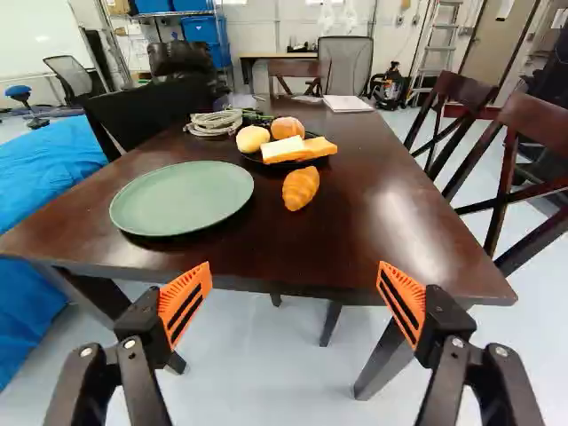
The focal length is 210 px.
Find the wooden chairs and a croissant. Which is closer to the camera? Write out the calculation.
Wooden chairs: pixel (457, 93), depth ≈ 76.9 cm
Croissant: pixel (301, 188), depth ≈ 38.6 cm
Comparison: 38.6 < 76.9
Closer to the camera: croissant
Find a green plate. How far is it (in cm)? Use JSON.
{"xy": [182, 198], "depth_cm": 41.7}
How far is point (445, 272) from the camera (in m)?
0.29
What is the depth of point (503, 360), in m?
0.10
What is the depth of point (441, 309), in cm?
11.6
